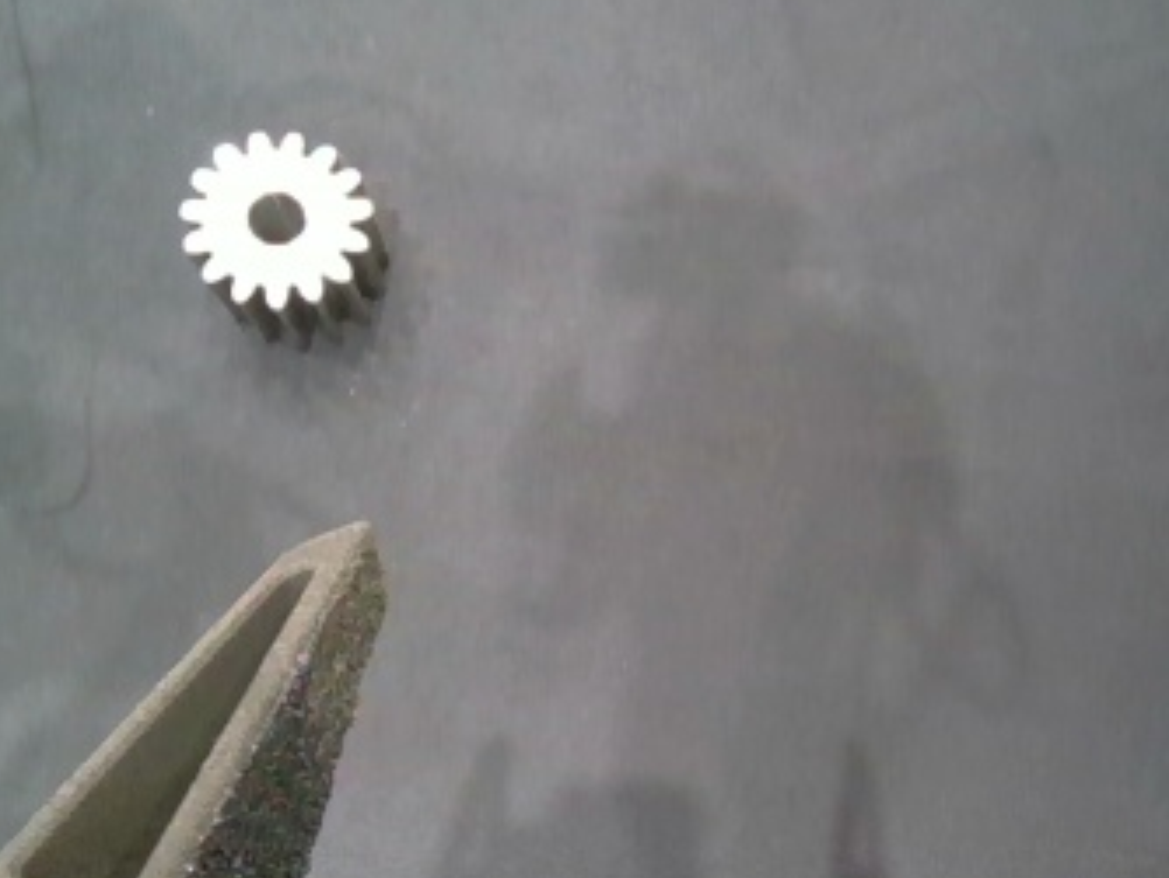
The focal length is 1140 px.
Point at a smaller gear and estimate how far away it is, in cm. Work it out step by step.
Location: (285, 239)
Edges: (204, 273), (365, 197)
Apparent span = √((365 − 204)² + (273 − 197)²) = 178 px
Physical span ≈ 4.7 cm
Depth = focal length × physical span ÷ apparent span = 1140 × 4.7 ÷ 178 = 30.1 cm
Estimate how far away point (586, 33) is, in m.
0.356
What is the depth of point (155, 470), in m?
0.323
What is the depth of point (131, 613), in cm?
31.7
